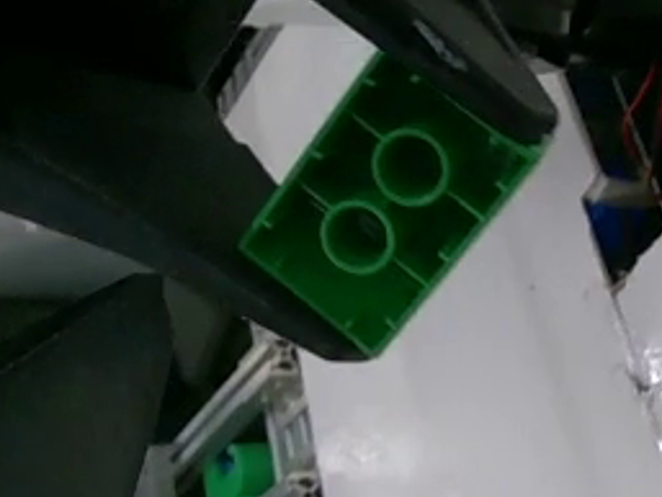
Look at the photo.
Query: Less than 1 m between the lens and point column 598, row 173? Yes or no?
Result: yes
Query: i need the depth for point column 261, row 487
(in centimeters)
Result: 95.0 cm
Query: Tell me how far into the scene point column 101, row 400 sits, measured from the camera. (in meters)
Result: 0.129 m
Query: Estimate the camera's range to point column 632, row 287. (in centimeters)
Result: 51.1 cm
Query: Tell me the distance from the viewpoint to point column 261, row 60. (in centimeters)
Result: 96.9 cm
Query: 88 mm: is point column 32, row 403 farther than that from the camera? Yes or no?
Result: yes
